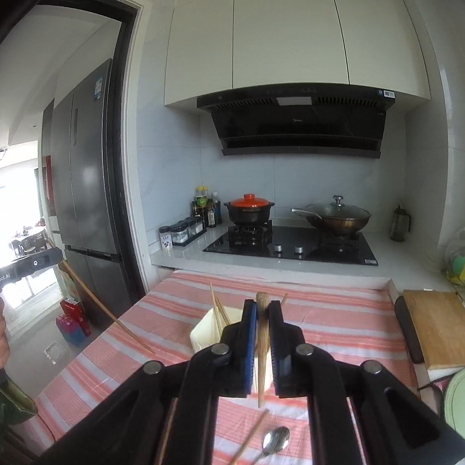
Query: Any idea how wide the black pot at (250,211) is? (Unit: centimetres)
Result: 20.4 cm
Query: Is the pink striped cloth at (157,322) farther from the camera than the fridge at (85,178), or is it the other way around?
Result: the fridge
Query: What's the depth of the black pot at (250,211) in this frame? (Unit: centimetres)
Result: 101.0 cm
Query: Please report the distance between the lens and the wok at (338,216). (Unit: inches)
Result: 33.8 in
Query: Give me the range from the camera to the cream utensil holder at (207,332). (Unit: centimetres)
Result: 44.6 cm
